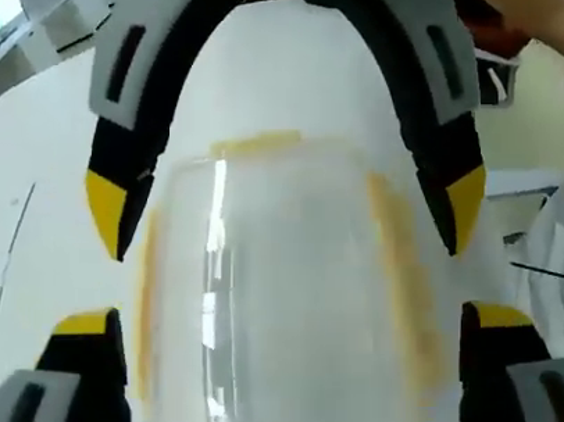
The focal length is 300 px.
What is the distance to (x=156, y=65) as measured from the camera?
0.079 meters

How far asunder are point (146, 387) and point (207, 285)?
0.104 metres

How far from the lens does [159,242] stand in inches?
9.80

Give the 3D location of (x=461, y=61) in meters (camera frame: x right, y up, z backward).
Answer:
(0.062, 0.049, -0.077)

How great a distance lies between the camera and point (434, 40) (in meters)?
0.074

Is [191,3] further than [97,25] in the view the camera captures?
No

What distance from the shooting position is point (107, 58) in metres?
0.075

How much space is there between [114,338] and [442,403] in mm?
203

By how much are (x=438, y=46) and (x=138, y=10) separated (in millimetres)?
98

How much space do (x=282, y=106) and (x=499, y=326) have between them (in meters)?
0.301

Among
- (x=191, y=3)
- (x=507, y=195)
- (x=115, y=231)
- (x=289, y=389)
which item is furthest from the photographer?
(x=507, y=195)

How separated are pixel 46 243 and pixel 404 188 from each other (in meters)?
0.394

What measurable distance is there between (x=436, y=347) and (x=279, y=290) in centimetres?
12.5

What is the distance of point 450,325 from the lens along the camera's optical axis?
0.179 metres

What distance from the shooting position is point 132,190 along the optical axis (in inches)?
4.05

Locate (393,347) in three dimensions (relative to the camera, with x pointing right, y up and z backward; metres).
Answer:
(0.077, -0.099, -0.180)

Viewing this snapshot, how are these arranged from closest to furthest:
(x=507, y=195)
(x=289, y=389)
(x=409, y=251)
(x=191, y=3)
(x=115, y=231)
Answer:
(x=191, y=3) → (x=115, y=231) → (x=289, y=389) → (x=409, y=251) → (x=507, y=195)

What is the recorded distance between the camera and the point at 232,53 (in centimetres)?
39.5

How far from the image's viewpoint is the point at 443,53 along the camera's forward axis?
76 millimetres

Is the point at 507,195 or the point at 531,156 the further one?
the point at 531,156

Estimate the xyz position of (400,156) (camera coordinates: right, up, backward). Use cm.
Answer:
(11.3, 5.0, -26.0)

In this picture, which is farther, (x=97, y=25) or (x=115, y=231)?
(x=97, y=25)

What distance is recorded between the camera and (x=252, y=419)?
6.58 inches
